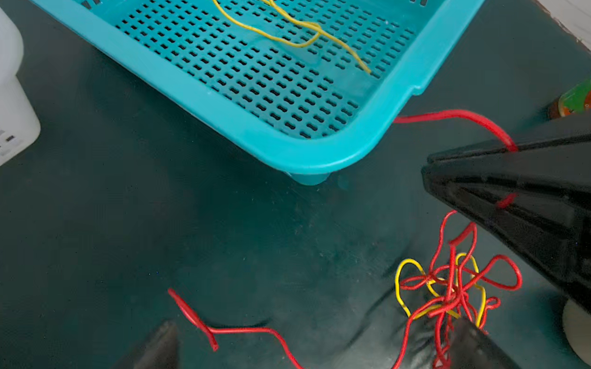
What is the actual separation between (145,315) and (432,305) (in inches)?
9.20

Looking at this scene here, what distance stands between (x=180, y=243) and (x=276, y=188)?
0.090 meters

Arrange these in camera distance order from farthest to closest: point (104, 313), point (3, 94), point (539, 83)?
point (539, 83) → point (104, 313) → point (3, 94)

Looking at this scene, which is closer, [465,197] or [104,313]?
[465,197]

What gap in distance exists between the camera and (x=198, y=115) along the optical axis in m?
0.164

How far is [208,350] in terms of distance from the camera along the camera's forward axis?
0.252m

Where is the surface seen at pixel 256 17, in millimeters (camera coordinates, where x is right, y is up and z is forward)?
(-42, 170, 332)

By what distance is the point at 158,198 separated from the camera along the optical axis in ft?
0.912

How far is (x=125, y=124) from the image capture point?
29.3 centimetres

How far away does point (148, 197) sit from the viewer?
0.910 ft

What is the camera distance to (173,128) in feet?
0.973

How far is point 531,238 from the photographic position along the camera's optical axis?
0.427ft

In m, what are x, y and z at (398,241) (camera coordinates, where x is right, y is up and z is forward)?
(0.095, -0.047, 0.290)

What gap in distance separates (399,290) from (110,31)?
0.276 meters

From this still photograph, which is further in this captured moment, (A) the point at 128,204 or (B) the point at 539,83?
(B) the point at 539,83

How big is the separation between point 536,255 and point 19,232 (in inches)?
13.34

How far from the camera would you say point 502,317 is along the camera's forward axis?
281mm

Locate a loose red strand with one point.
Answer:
(287, 353)
